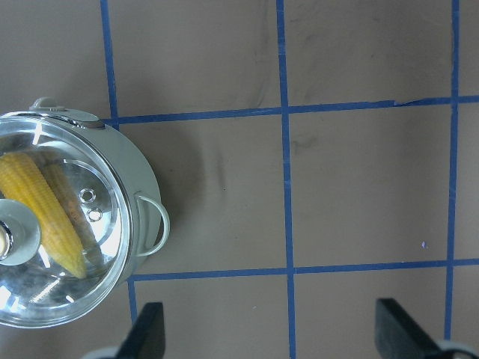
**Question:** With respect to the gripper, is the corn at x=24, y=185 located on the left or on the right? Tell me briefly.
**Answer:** Left, that's it.

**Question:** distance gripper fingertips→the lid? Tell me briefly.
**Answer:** It's 357 millimetres.

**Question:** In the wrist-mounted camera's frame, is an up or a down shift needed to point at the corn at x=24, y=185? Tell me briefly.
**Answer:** Direction: up.

